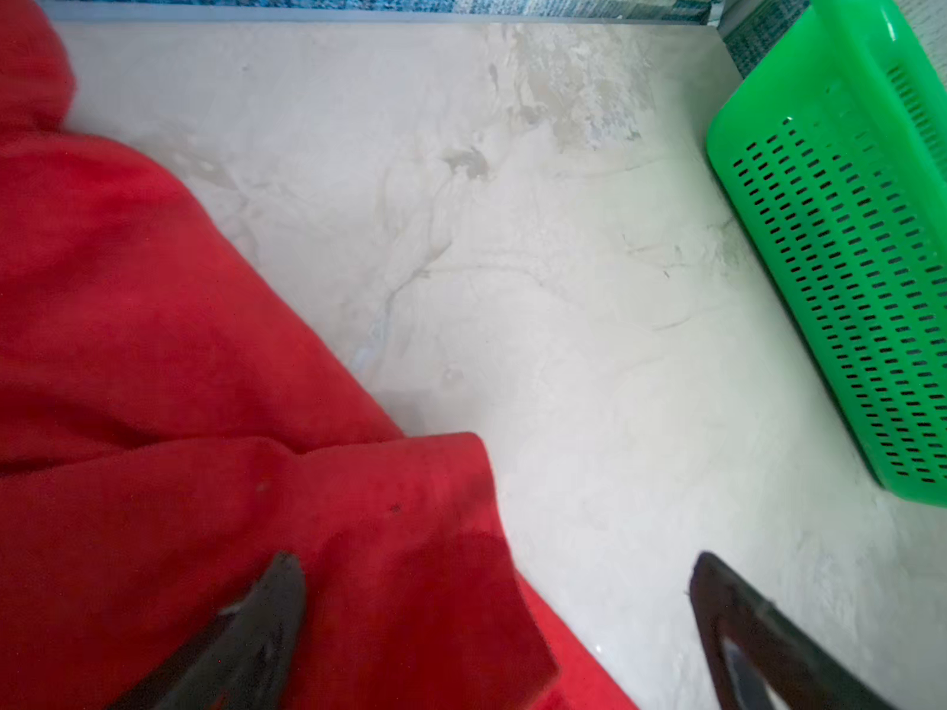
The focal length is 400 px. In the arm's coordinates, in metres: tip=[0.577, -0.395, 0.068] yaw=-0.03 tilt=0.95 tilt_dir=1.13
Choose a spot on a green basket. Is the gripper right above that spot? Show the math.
Green basket: pixel (844, 158)
Where the gripper would land: (450, 561)
Gap right in the image: about 0.206 m
Gap up in the image: about 0.184 m
Image right, in the arm's axes = (cos(yaw), sin(yaw)) = (cos(-0.03), sin(-0.03)) = (1.000, -0.030)
Image up, in the arm's axes = (-sin(yaw), cos(yaw)) = (0.030, 1.000)
Move = gap right * image right + gap up * image up = 0.206 * (1.000, -0.030) + 0.184 * (0.030, 1.000) = (0.212, 0.178) m
Target = tip + move = (0.577, -0.395) + (0.212, 0.178) = (0.789, -0.217) m
Distance to move = sqrt(0.212^2 + 0.178^2) = 0.277 m
Lined up (within 0.02 m)? 0.277 >= 0.02, so no
